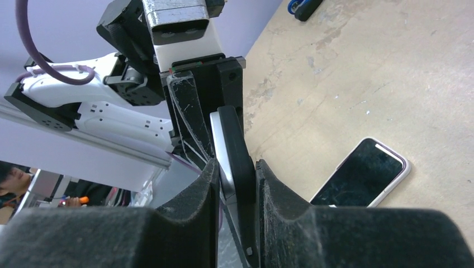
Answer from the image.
The arm's lateral step to align the jaws with the phone case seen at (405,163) is 20cm to the right.
Looking down the gripper's axis, the fingertips are behind the phone case by 8cm.
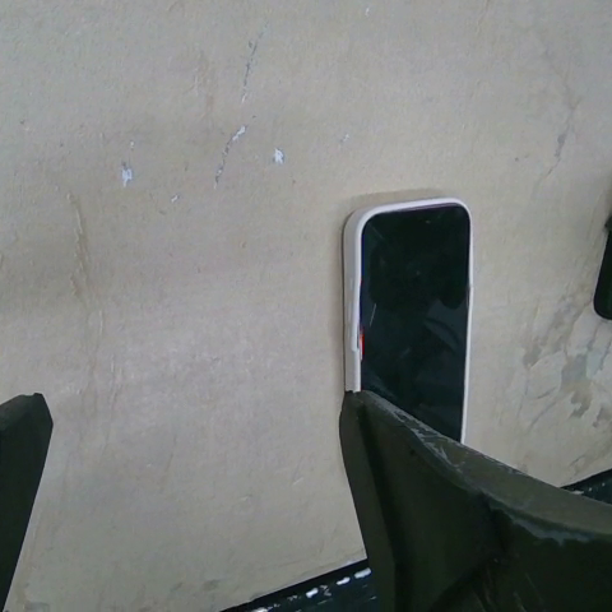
The arm's lateral step to align the jaws with the bare phone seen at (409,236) is 10cm to the right.
Looking down the gripper's axis, the fingertips are behind the bare phone by 13cm.
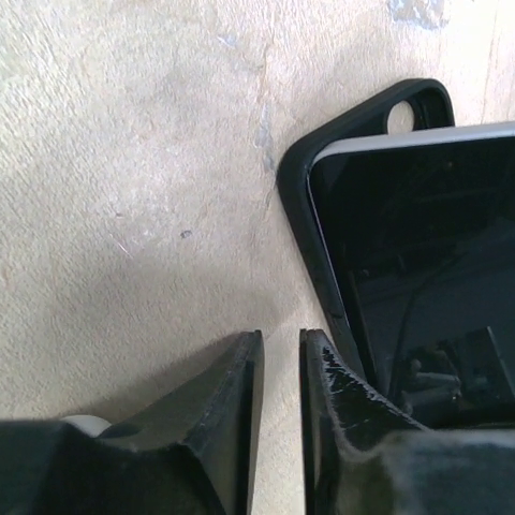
The arm's lateral step to align the jaws with the phone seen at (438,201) is 5cm to the right.
